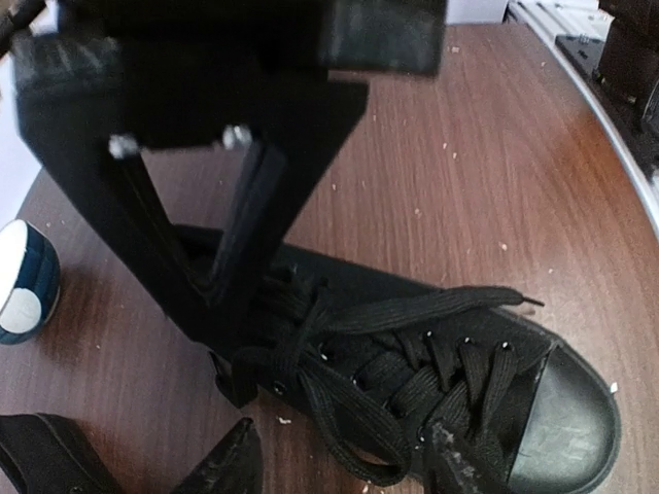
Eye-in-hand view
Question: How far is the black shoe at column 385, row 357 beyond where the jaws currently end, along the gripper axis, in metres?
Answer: 0.038

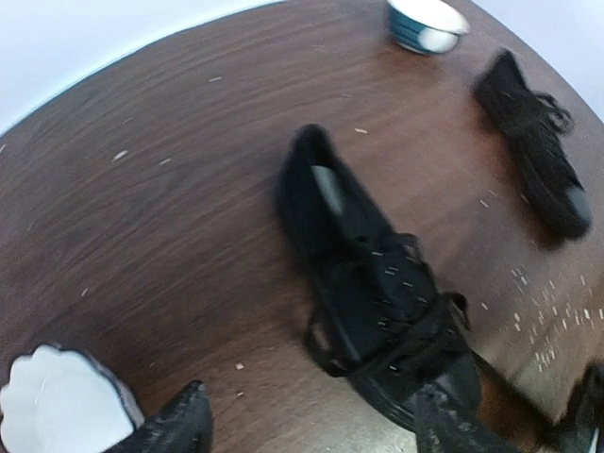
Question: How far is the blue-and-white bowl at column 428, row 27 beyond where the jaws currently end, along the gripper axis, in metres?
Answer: 0.338

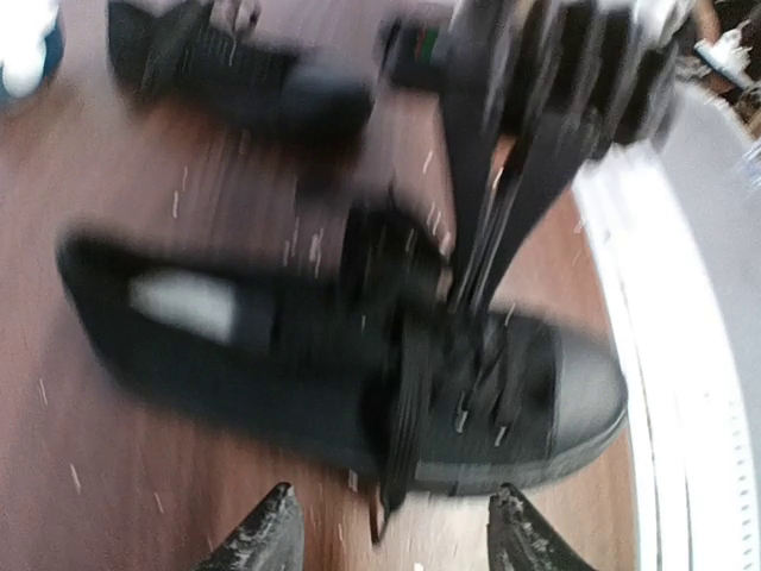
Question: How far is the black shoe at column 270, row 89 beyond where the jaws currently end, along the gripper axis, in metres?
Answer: 0.192

